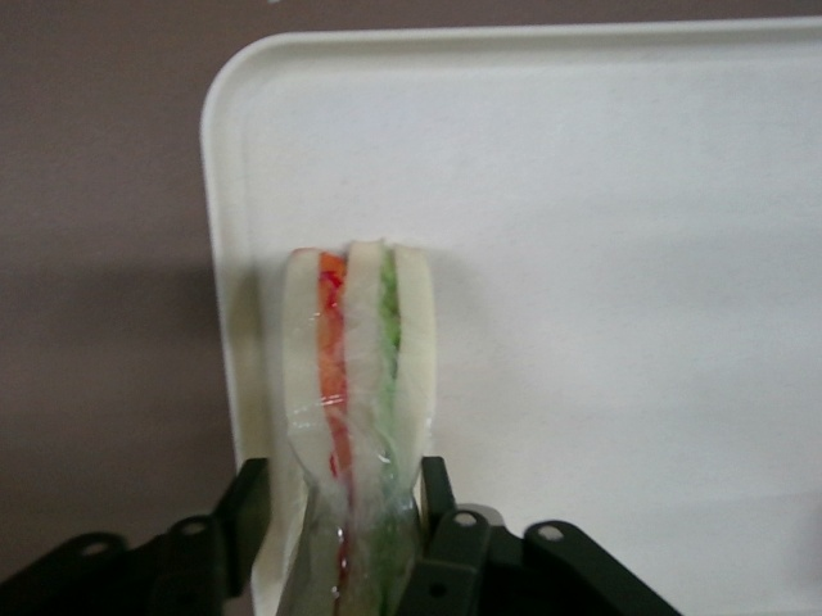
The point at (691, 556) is 0.0cm above the work surface.
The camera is 19.7cm above the work surface.
